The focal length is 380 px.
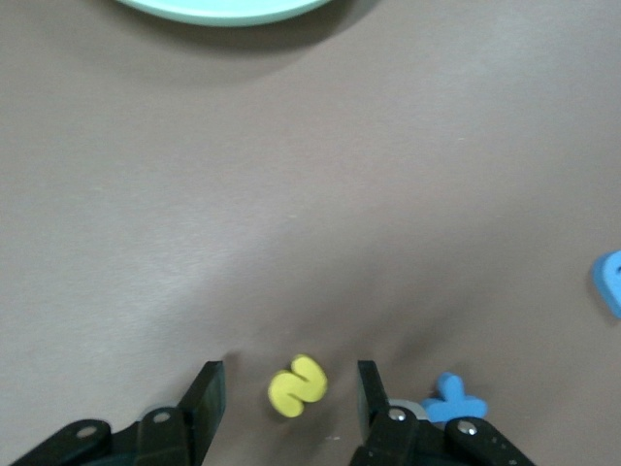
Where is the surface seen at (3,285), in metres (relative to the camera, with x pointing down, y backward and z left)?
(0.021, -0.160, 0.133)

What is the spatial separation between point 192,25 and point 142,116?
0.178 ft

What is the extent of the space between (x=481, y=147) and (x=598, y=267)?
0.088m

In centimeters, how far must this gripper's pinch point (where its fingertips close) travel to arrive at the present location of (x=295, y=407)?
1.3

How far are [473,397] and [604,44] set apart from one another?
0.713 feet

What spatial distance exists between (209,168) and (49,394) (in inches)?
4.66

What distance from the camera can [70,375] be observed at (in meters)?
0.158

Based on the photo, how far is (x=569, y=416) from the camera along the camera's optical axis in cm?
18.6

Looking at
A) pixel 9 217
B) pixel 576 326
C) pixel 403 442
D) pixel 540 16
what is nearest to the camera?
pixel 403 442

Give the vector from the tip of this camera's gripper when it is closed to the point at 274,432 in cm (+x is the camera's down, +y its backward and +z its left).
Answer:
(2.5, -0.2, 0.7)

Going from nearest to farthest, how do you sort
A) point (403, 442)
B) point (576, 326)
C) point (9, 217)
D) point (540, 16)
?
point (403, 442)
point (9, 217)
point (576, 326)
point (540, 16)

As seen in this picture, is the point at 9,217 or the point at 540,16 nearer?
the point at 9,217

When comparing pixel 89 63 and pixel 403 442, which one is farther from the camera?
pixel 89 63

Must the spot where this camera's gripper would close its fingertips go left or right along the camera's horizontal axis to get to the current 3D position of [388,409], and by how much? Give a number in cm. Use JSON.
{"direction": "right", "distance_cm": 3.4}

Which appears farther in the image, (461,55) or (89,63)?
(461,55)

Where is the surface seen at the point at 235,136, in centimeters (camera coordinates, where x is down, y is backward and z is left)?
(-4.9, -18.3, 3.8)

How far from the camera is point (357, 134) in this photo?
19.2 centimetres

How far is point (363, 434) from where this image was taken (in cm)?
13.3

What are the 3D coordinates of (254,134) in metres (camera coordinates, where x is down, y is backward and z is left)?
(-0.050, -0.185, 0.029)

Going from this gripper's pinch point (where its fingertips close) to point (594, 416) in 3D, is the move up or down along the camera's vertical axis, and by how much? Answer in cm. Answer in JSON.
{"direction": "down", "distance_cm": 2.8}

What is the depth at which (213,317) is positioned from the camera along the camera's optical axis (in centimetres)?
17.0

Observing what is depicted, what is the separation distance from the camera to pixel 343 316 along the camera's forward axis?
0.584 feet

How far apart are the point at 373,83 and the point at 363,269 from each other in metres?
0.098

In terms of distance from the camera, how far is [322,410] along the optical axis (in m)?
0.171

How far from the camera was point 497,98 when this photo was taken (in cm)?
20.6

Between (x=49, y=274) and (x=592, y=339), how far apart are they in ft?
0.868

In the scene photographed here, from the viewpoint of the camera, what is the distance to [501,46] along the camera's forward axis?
0.693ft
